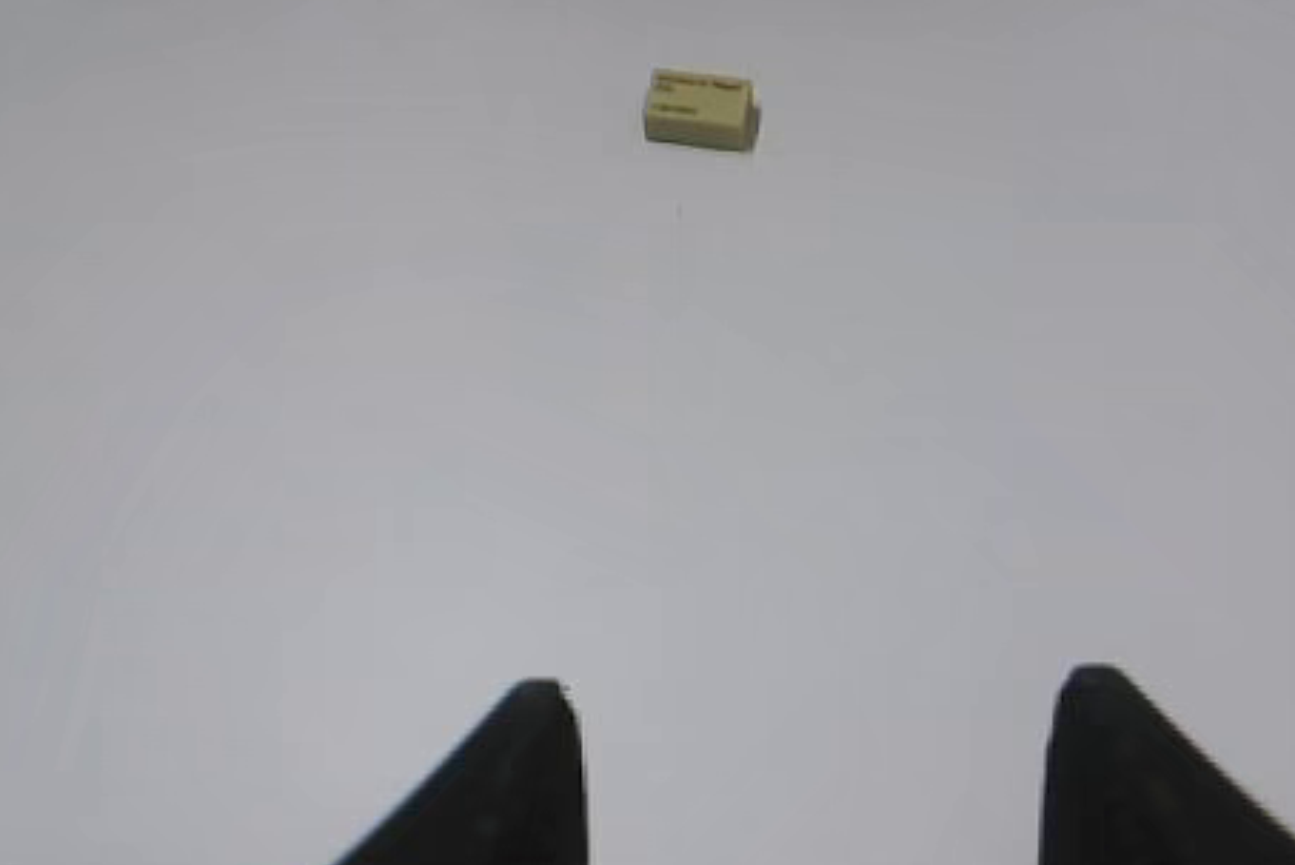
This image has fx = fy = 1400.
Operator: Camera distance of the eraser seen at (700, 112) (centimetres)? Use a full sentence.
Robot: From the viewpoint of this photo, the eraser seen at (700, 112) is 43.4 cm away.
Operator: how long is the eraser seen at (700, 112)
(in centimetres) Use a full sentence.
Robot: The overall length of the eraser seen at (700, 112) works out to 3.4 cm.
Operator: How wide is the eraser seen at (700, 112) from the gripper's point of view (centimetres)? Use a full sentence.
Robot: The physical width of the eraser seen at (700, 112) comes out to 2.2 cm.
